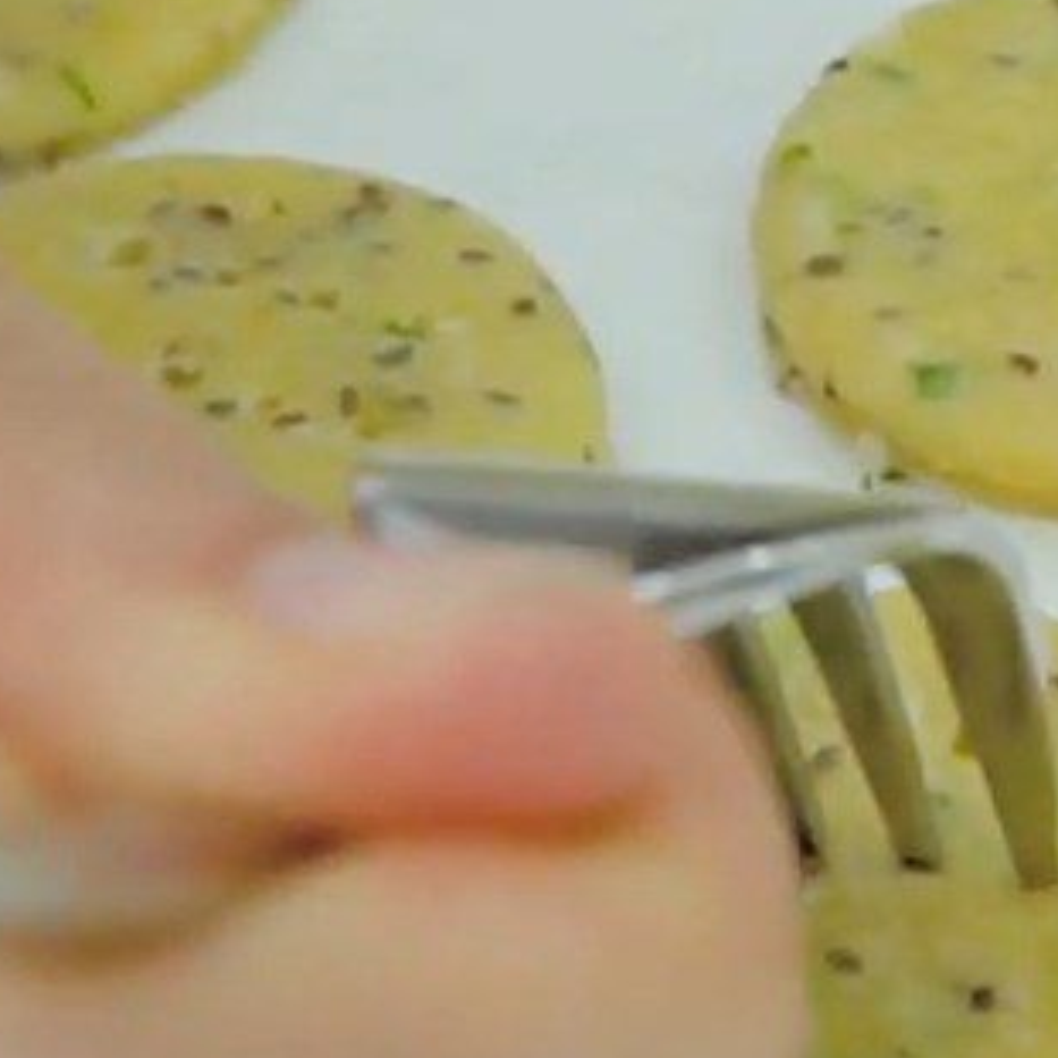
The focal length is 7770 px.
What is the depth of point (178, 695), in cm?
35.9
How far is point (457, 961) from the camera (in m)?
0.36
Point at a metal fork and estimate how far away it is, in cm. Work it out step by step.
Position in the image: (818, 597)
Edges: (375, 467), (1049, 739)
Size in pixels = sqrt((1049 - 375)^2 + (739 - 467)^2) = 727 px
Physical size: about 4.1 cm
Distance from the camera = focal length * physical size / size in pixels = 7770 * 4.1 / 727 = 43.8 cm
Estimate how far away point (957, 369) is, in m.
0.52
